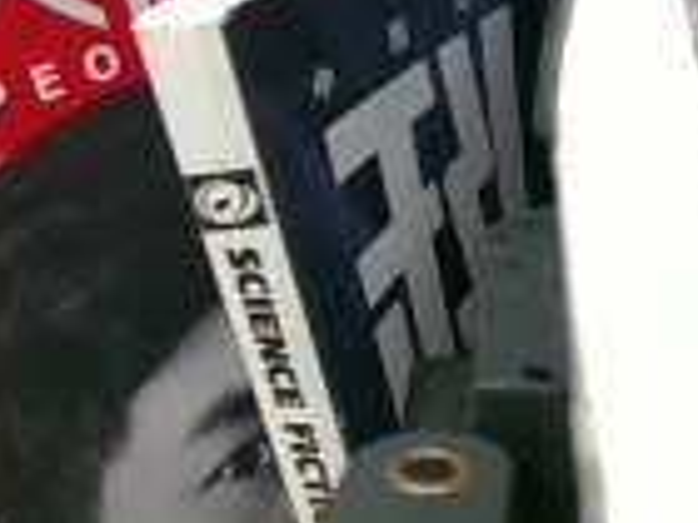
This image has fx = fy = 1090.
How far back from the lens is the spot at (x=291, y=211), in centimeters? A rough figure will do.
9 cm
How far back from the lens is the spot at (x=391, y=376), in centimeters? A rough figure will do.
9 cm
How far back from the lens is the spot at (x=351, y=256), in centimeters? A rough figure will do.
10 cm
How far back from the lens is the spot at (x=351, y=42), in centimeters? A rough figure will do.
8 cm
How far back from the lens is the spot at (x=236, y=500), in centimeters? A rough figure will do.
22 cm
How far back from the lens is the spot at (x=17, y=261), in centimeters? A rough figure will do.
19 cm
